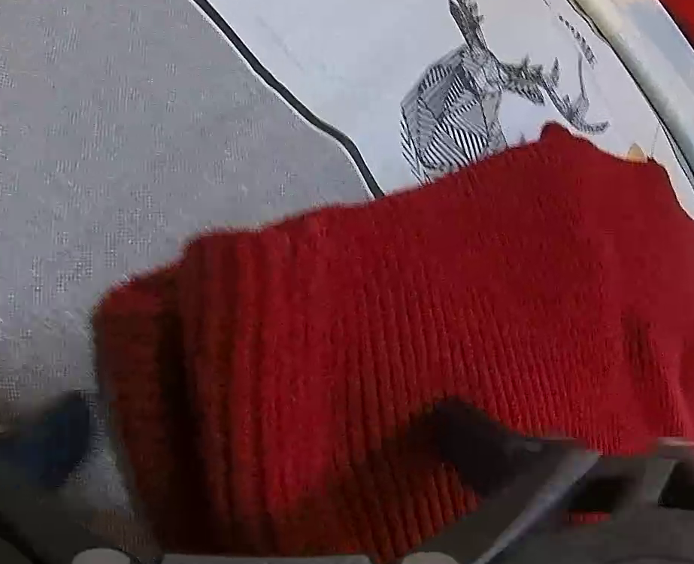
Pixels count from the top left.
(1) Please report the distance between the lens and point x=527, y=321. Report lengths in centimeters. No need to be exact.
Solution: 18 centimeters
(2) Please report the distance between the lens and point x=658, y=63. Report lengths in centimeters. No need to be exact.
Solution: 47 centimeters
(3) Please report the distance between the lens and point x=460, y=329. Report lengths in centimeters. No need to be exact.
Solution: 16 centimeters
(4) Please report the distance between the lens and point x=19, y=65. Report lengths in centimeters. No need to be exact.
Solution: 15 centimeters
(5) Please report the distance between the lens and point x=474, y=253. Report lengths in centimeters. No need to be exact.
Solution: 18 centimeters
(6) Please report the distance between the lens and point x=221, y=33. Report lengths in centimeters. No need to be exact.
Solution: 20 centimeters
